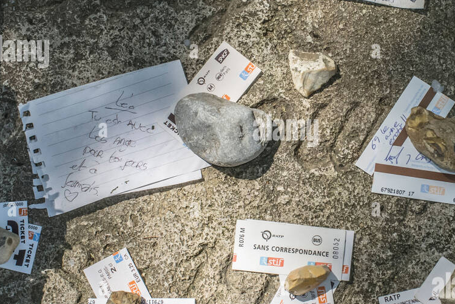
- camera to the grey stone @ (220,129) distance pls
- ~35 centimetres
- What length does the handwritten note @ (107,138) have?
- ~10 centimetres
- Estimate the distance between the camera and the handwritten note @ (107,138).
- ~37 centimetres
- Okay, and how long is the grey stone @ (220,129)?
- ~6 centimetres
